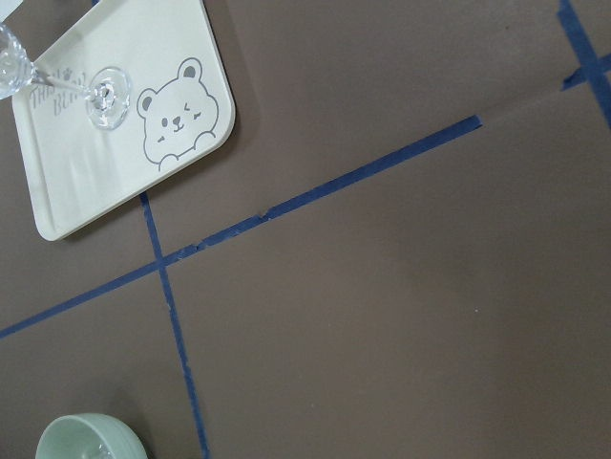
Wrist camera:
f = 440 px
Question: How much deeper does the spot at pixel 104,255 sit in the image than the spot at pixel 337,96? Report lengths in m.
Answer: 0.130

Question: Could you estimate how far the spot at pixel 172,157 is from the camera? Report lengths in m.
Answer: 0.441

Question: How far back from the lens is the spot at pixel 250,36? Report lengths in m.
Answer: 0.403

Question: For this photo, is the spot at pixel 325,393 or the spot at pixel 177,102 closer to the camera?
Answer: spot at pixel 325,393

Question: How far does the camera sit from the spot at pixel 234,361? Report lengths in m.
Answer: 0.402

